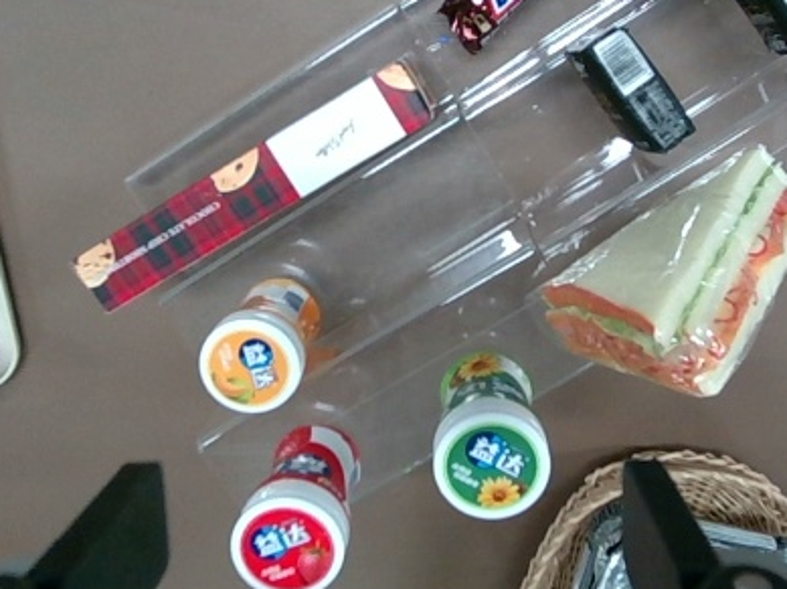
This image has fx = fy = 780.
How much approach distance remains between the fingertips and the sandwich at (684, 280)? Roughly is fine.
184 millimetres

how far sideways is the sandwich at (684, 280) from the tool tip
Roughly is fine.
Right 110 millimetres

